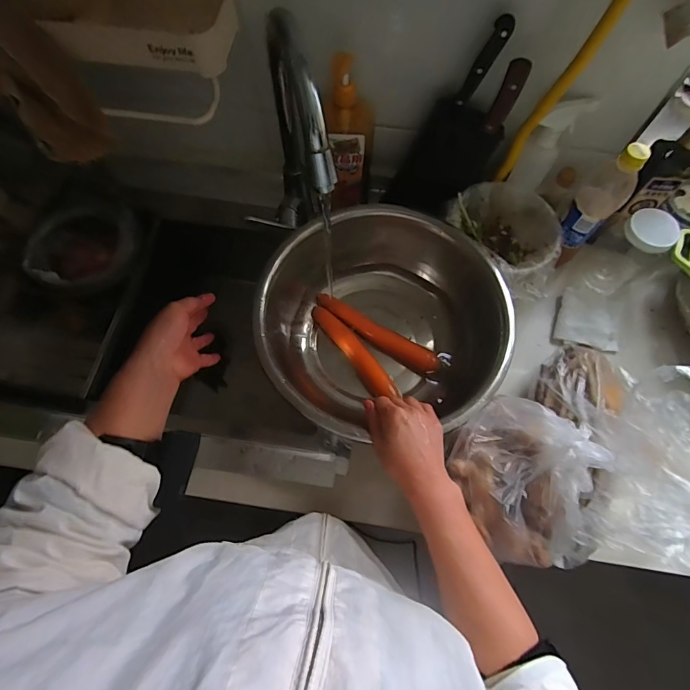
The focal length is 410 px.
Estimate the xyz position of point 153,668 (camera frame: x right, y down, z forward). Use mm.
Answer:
(-93, 157, 198)

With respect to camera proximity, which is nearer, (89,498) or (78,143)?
(89,498)

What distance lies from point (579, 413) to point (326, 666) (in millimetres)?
470

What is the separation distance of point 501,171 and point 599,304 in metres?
0.268

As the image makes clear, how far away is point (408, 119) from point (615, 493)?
32.23 inches

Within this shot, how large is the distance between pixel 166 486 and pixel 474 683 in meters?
0.294

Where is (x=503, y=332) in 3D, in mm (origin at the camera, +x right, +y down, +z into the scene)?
(215, -16, 554)

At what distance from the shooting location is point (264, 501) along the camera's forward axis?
0.584 metres

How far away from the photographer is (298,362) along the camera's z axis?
63.4 cm

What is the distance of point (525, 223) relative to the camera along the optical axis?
682 millimetres

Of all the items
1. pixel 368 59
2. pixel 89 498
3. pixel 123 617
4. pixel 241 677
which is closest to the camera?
pixel 241 677

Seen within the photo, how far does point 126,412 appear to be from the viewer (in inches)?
15.19

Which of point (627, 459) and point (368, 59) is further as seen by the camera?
point (368, 59)

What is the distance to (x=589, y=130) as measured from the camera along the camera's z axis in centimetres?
62.5

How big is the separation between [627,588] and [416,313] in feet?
4.292

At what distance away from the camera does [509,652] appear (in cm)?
34.6

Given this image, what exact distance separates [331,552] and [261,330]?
281 millimetres

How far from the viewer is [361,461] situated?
1.973 feet

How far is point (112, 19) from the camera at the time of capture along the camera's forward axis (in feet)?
1.681

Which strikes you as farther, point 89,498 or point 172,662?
point 89,498

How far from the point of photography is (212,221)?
84.8 centimetres

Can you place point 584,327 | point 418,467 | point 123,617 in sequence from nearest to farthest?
point 123,617
point 418,467
point 584,327

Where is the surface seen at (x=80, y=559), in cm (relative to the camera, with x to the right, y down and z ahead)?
(-20.6, 16.7, 31.9)
